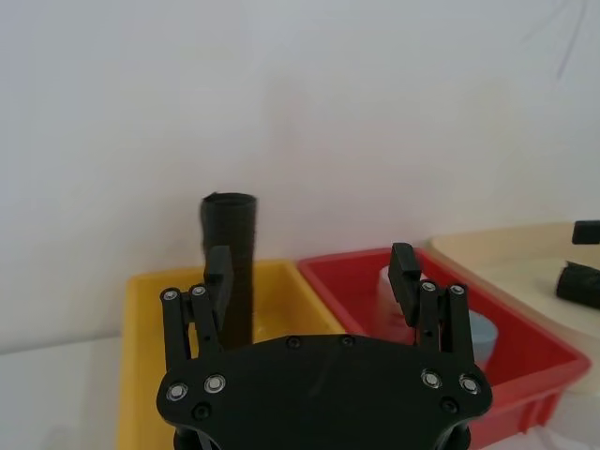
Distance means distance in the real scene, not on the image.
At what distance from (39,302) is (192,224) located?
18.4cm

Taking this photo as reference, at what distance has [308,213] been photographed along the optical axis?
1.544ft

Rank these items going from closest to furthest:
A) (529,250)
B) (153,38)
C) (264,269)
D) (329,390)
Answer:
(329,390)
(153,38)
(264,269)
(529,250)

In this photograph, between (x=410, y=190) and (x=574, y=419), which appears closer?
(x=574, y=419)

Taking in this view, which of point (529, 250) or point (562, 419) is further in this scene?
point (529, 250)

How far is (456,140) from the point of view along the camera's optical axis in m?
0.49

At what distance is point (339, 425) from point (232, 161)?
1.163ft

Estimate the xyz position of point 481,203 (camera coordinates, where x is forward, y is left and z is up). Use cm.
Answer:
(55.3, -27.4, 3.3)

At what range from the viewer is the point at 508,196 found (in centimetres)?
57.4

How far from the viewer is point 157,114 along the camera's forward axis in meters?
0.37

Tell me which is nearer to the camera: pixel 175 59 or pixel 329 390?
pixel 329 390

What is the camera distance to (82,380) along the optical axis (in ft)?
1.19

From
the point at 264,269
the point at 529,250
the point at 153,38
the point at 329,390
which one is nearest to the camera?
the point at 329,390

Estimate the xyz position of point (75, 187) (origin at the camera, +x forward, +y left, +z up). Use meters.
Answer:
(0.371, 0.227, 0.039)

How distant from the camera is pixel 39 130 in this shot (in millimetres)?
343

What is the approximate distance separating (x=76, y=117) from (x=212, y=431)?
0.36 metres

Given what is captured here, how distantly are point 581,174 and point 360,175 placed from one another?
42.9 centimetres

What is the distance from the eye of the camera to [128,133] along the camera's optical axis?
36.9 centimetres

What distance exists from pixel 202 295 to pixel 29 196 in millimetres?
313

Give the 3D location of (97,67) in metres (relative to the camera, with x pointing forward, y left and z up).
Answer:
(0.340, 0.187, 0.147)

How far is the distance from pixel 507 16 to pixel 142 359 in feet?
1.85

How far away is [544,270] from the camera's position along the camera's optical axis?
2.122 feet

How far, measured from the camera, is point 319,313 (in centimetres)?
37.4
